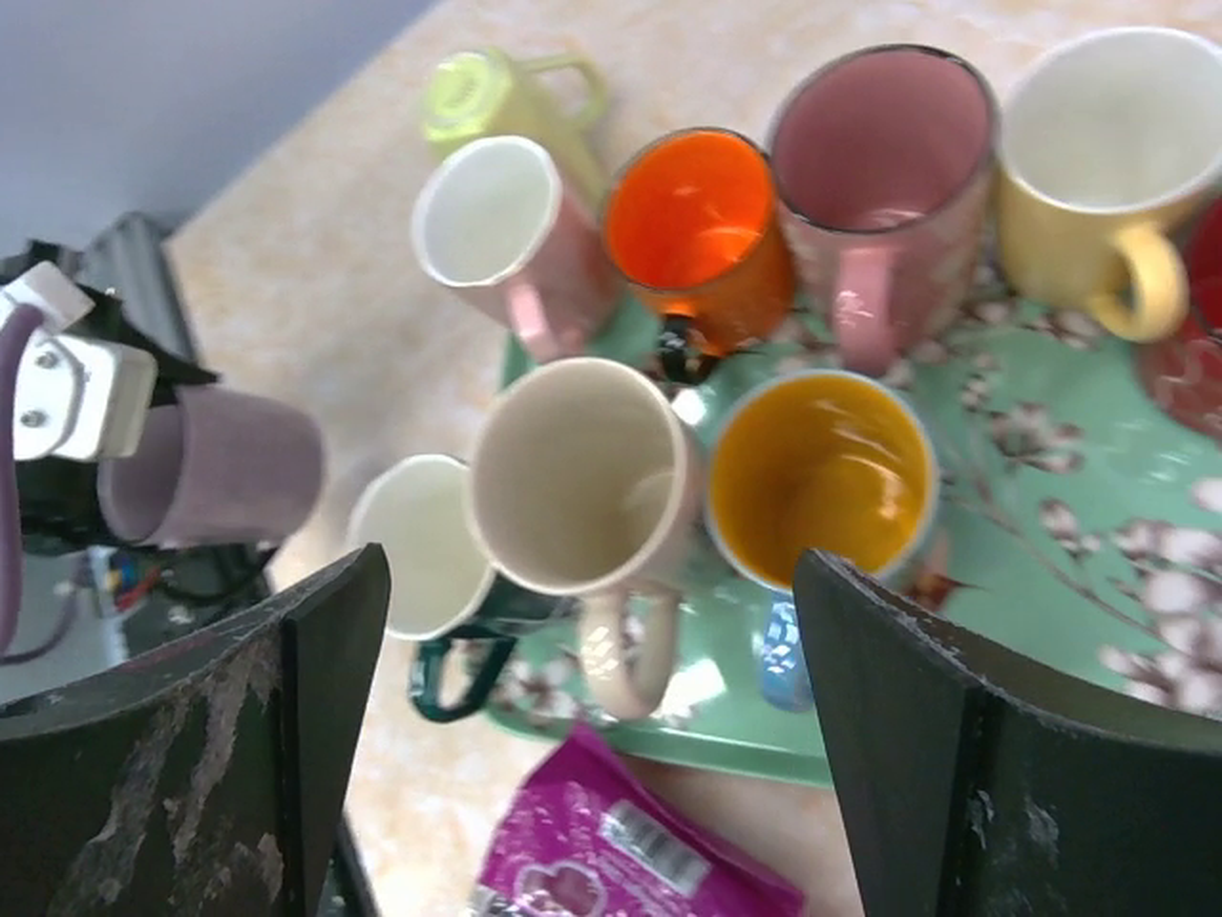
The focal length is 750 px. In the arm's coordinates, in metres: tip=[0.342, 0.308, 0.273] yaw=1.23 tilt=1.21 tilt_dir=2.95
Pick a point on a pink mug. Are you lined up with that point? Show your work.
Pink mug: at (503, 234)
Spot straight below the gripper: (778, 650)
Offset right in the picture: about -0.125 m
Offset up in the picture: about 0.220 m
Picture right, in the arm's axes = (cos(yaw), sin(yaw)) = (cos(1.23), sin(1.23)) = (0.334, 0.942)
Picture up, in the arm's axes = (-sin(yaw), cos(yaw)) = (-0.942, 0.334)
Move = offset right * picture right + offset up * picture up = -0.125 * (0.334, 0.942) + 0.220 * (-0.942, 0.334) = (-0.249, -0.044) m
Goal = tip + move = (0.342, 0.308) + (-0.249, -0.044) = (0.093, 0.264) m
Distance to move = sqrt((-0.249)^2 + (-0.044)^2) = 0.253 m
Lined up (within 0.02 m)? 0.253 >= 0.02, so no
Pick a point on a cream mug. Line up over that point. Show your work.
Cream mug: at (587, 469)
Spot straight below the gripper: (778, 650)
Offset right in the picture: about -0.074 m
Offset up in the picture: about 0.081 m
Picture right, in the arm's axes = (cos(yaw), sin(yaw)) = (cos(1.23), sin(1.23)) = (0.334, 0.942)
Picture up, in the arm's axes = (-sin(yaw), cos(yaw)) = (-0.942, 0.334)
Move = offset right * picture right + offset up * picture up = -0.074 * (0.334, 0.942) + 0.081 * (-0.942, 0.334) = (-0.101, -0.043) m
Goal = tip + move = (0.342, 0.308) + (-0.101, -0.043) = (0.241, 0.265) m
Distance to move = sqrt((-0.101)^2 + (-0.043)^2) = 0.110 m
Lined up already (within 0.02 m)? 0.110 >= 0.02, so no
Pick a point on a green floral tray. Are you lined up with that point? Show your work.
Green floral tray: at (1079, 539)
Spot straight below the gripper: (778, 650)
Offset right in the picture: about 0.139 m
Offset up in the picture: about 0.045 m
Picture right, in the arm's axes = (cos(yaw), sin(yaw)) = (cos(1.23), sin(1.23)) = (0.334, 0.942)
Picture up, in the arm's axes = (-sin(yaw), cos(yaw)) = (-0.942, 0.334)
Move = offset right * picture right + offset up * picture up = 0.139 * (0.334, 0.942) + 0.045 * (-0.942, 0.334) = (0.004, 0.146) m
Goal = tip + move = (0.342, 0.308) + (0.004, 0.146) = (0.346, 0.454) m
Distance to move = sqrt(0.004^2 + 0.146^2) = 0.146 m
Lined up (within 0.02 m)? 0.146 >= 0.02, so no
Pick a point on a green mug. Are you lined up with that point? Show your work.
Green mug: at (447, 593)
Spot straight below the gripper: (778, 650)
Offset right in the picture: about -0.142 m
Offset up in the picture: about 0.024 m
Picture right, in the arm's axes = (cos(yaw), sin(yaw)) = (cos(1.23), sin(1.23)) = (0.334, 0.942)
Picture up, in the arm's axes = (-sin(yaw), cos(yaw)) = (-0.942, 0.334)
Move = offset right * picture right + offset up * picture up = -0.142 * (0.334, 0.942) + 0.024 * (-0.942, 0.334) = (-0.070, -0.126) m
Goal = tip + move = (0.342, 0.308) + (-0.070, -0.126) = (0.272, 0.182) m
Distance to move = sqrt((-0.070)^2 + (-0.126)^2) = 0.144 m
Lined up (within 0.02 m)? 0.144 >= 0.02, so no
